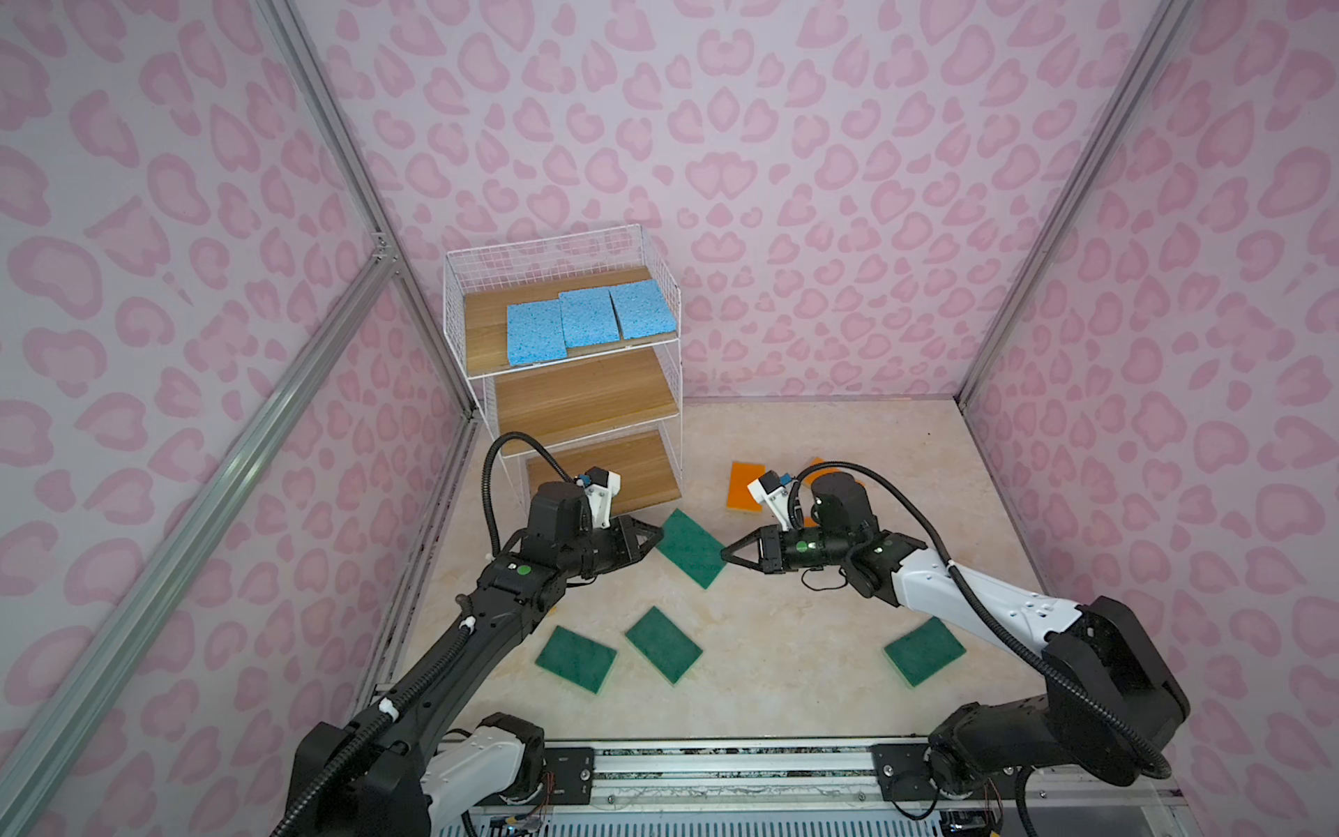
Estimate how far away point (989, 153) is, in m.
0.858
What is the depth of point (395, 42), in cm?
74.1
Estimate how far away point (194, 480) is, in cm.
60.2
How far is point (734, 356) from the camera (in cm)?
117.5
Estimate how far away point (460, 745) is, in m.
0.585
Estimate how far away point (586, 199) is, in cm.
91.5
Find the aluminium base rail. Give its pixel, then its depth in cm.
(613, 790), 73.8 cm
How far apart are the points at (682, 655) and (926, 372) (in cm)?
84.5
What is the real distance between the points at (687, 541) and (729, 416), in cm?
47.5
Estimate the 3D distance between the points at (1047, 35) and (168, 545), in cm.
127.7
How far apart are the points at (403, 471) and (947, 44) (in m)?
1.167
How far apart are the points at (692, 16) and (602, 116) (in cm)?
18.6
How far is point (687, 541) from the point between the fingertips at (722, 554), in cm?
5.6
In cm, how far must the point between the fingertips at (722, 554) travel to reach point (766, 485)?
12.4
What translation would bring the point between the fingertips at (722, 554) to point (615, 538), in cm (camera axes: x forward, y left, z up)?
-7.5, 15.0, 3.7
